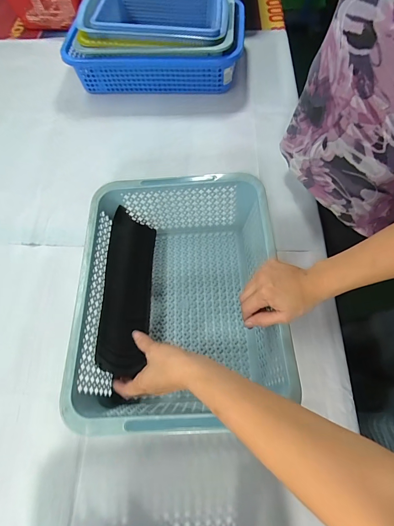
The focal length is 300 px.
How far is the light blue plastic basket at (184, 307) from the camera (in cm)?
48.6
